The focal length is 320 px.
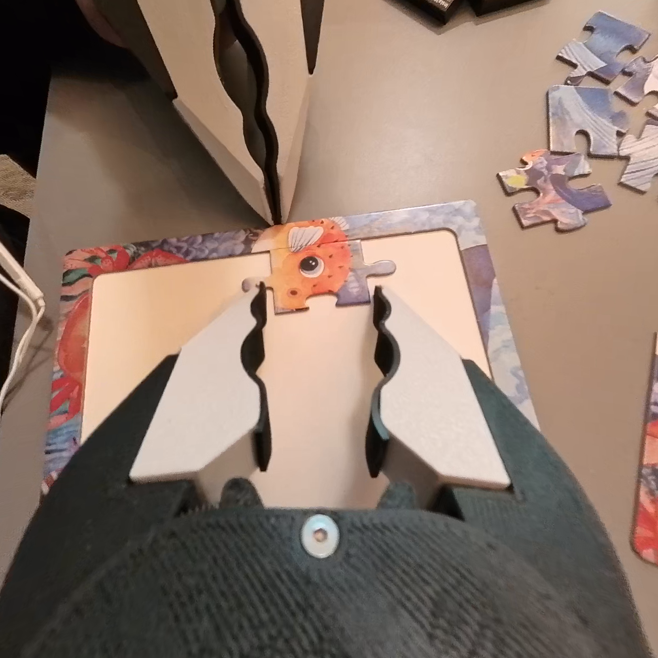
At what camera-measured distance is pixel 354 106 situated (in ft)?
0.599

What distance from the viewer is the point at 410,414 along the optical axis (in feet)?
0.249

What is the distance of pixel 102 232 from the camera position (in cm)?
16.7

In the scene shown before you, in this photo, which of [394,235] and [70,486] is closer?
[70,486]

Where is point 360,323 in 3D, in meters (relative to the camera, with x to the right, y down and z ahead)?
(0.015, -0.003, 0.153)

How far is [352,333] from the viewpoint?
0.498ft

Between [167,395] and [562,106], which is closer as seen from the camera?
[167,395]

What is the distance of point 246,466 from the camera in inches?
2.82

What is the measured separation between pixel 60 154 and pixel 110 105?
0.140 ft

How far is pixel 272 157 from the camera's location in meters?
0.144

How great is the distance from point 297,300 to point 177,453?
0.324 ft

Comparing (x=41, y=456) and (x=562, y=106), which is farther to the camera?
(x=562, y=106)

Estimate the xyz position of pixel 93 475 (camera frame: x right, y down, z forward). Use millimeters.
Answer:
(-46, 28, 62)

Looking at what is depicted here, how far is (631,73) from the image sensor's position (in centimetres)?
18.2

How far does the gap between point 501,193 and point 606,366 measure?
96 millimetres

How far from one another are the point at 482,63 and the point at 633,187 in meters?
0.110

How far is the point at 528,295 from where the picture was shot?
6.06 inches
